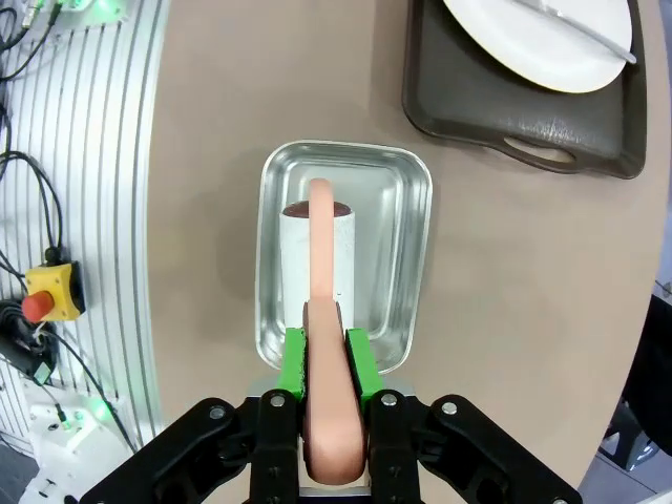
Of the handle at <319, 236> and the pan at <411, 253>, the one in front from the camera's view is the handle.
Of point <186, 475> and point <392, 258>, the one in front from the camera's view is point <186, 475>.
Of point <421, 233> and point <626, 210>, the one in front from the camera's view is point <421, 233>.
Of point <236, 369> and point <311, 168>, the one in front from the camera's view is point <311, 168>.
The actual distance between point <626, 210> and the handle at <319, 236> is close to 38.4 centimeters.
